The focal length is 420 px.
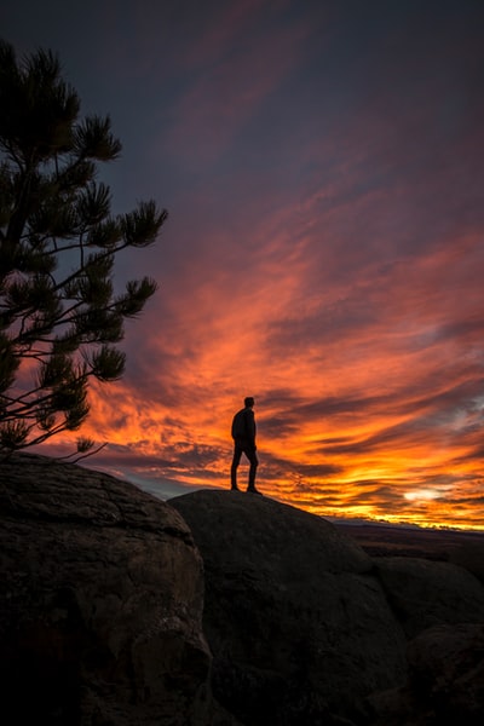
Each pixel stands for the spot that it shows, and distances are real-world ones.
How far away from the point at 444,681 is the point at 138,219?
8.10 meters

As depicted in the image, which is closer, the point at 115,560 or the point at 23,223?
the point at 115,560

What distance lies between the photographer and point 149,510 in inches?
242

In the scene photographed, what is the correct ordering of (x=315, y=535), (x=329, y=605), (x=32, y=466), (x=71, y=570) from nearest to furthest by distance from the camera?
(x=71, y=570) < (x=32, y=466) < (x=329, y=605) < (x=315, y=535)

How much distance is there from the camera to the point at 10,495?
5328mm

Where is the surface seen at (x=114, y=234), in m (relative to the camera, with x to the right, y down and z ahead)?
(-2.49, -2.52, 8.11)

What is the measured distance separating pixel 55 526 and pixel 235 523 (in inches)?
177

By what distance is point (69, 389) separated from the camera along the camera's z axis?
671cm

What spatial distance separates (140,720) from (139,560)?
5.09 feet

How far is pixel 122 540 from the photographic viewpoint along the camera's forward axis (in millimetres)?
5340

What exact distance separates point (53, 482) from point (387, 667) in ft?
21.2

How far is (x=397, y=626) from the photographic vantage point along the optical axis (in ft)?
26.8

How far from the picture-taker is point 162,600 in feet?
16.7

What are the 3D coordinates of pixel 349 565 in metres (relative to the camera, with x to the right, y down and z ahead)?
(2.26, 4.28, 8.76)

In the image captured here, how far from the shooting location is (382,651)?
742cm

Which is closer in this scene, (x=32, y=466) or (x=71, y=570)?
(x=71, y=570)

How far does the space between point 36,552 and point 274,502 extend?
6.44 metres

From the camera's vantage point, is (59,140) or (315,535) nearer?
(59,140)

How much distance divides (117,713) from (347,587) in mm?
5226

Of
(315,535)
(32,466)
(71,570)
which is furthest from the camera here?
(315,535)

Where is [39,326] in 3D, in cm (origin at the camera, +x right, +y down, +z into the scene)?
(-401, -73, 822)

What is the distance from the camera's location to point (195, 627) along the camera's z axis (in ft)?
16.9

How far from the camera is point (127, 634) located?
180 inches
